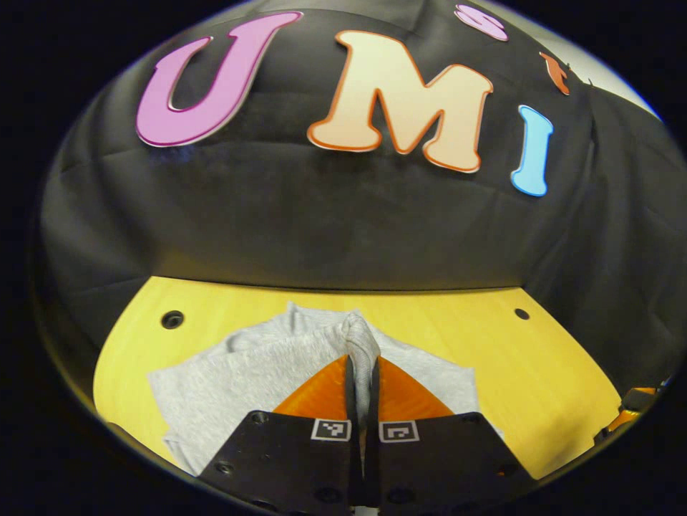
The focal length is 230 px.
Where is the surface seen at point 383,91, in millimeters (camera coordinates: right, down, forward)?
(58, -319, 284)

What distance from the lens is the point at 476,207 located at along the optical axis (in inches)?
17.17

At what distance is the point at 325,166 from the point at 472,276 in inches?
19.20

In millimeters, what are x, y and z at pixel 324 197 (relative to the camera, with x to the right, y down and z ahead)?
(-34, -119, 385)

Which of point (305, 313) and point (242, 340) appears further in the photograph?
point (305, 313)

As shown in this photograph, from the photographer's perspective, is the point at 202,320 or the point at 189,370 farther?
the point at 202,320

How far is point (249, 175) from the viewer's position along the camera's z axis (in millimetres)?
345

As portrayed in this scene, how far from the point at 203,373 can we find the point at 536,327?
29.43 inches

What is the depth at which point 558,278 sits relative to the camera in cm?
57.1

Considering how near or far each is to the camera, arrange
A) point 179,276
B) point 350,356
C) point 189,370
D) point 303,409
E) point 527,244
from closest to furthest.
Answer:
point 303,409
point 350,356
point 189,370
point 179,276
point 527,244

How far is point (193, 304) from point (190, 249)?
125 millimetres

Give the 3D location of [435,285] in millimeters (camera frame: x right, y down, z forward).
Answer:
(231, 79, 541)

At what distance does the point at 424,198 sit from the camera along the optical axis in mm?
408

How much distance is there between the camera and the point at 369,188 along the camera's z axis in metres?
0.382

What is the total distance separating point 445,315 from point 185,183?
61.8cm

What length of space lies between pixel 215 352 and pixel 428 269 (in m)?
0.474

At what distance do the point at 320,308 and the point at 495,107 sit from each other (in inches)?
24.89

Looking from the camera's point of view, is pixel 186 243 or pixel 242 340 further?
pixel 186 243

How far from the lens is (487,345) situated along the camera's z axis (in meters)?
0.384

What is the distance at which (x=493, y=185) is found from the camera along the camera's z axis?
41.3 cm

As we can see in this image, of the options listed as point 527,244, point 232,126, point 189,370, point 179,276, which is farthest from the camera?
point 527,244

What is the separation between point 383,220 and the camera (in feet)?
1.375

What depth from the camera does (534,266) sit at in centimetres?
59.4
